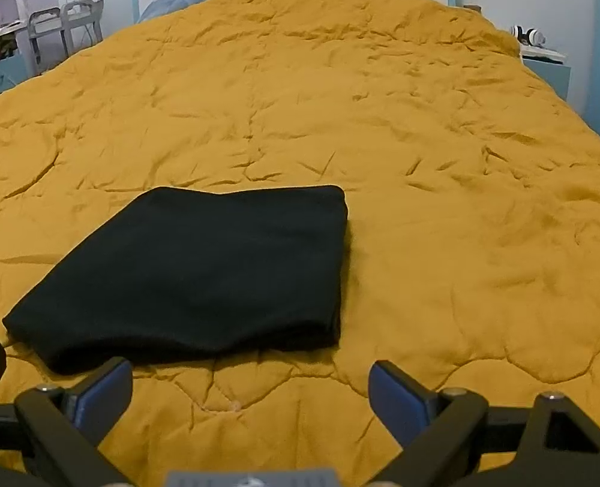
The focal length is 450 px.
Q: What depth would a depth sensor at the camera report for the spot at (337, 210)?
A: 40.0 centimetres.
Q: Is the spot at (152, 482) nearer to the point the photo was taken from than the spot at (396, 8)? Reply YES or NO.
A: YES.
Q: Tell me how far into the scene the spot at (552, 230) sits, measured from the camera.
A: 39.5 centimetres.
